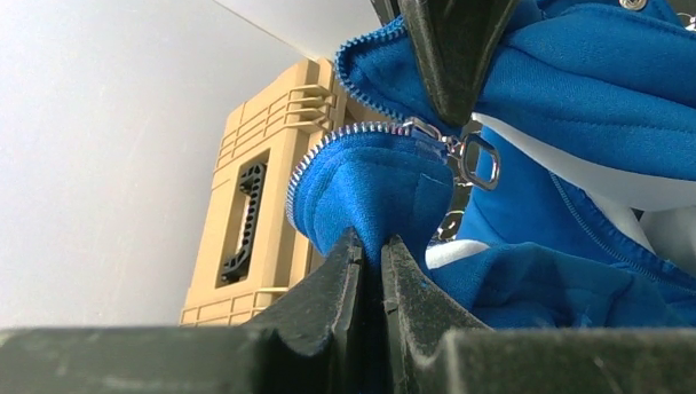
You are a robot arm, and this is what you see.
Not the pixel distance, the real one: how far is the metal zipper slider at [465, 149] from point [584, 79], in centimetres? -> 5
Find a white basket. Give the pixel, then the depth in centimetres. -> No white basket in this image
What distance separates point [559, 272] from point [570, 158], in centimetres? -> 5
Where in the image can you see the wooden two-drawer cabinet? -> No wooden two-drawer cabinet visible
Which is farther out, point [546, 298] or point [42, 291]? -> point [42, 291]
